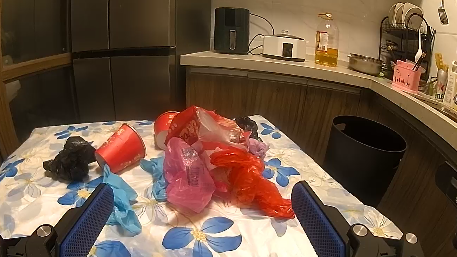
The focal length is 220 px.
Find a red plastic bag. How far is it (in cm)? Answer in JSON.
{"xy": [252, 180], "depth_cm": 30.5}
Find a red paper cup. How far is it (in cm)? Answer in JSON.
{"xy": [122, 149], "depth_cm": 37.3}
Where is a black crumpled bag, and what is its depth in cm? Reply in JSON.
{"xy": [69, 159], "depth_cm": 31.5}
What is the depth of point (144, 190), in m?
0.34
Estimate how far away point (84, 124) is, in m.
0.60
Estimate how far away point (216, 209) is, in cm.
31.2
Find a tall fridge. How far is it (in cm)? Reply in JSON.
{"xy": [132, 12], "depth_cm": 92.0}
